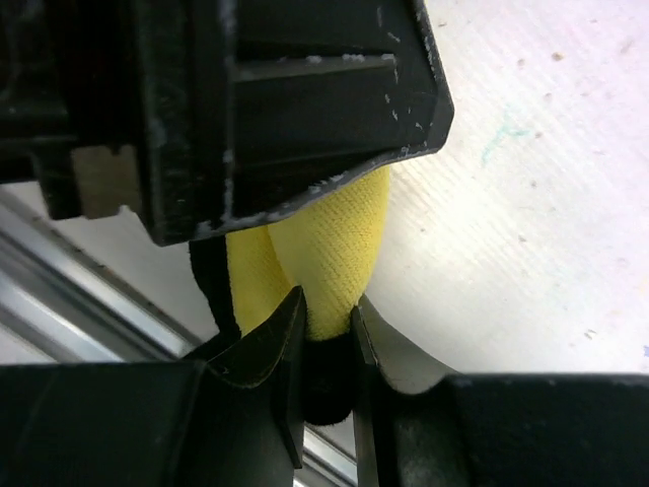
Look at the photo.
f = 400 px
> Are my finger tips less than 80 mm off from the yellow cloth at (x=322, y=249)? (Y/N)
Y
